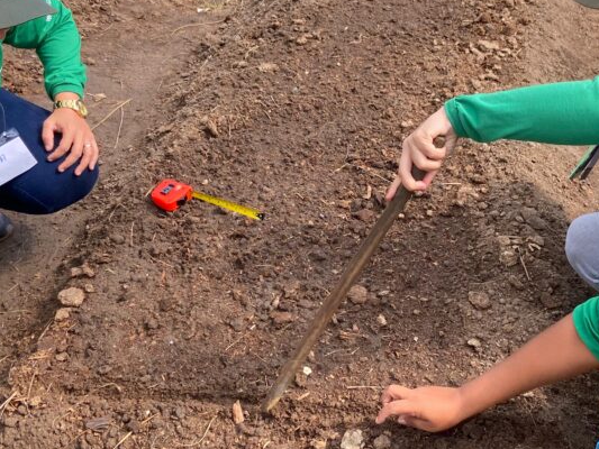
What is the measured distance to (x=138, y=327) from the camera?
8.50 feet

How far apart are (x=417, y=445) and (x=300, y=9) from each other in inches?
103

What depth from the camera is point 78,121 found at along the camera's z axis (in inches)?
115

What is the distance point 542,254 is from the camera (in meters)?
2.53

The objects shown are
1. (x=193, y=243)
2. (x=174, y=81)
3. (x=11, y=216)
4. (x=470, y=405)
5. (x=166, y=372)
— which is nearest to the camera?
(x=470, y=405)

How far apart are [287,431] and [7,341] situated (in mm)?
1194

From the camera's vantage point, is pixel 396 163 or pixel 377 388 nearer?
pixel 377 388

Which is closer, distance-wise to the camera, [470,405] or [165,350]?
[470,405]

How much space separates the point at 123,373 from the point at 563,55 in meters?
2.53

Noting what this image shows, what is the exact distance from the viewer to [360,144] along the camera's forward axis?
3187 mm

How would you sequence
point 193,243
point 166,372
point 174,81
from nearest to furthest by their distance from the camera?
1. point 166,372
2. point 193,243
3. point 174,81

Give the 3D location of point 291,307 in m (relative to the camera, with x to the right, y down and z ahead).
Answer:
(-0.02, 0.27, 2.56)

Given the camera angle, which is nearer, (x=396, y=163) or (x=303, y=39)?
(x=396, y=163)

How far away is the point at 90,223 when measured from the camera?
3163mm

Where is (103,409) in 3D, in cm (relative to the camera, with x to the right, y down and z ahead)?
(-58, 55, 237)

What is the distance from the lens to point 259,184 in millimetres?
3099

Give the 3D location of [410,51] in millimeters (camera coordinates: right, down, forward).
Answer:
(525, -817, 3638)

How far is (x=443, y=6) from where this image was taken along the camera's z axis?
153 inches

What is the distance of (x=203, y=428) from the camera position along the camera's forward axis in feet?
7.42

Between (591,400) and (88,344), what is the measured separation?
155 centimetres

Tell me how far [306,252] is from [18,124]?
1136 millimetres

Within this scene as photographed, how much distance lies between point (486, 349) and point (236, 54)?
7.24 ft

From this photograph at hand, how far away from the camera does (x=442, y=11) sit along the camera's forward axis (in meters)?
3.85
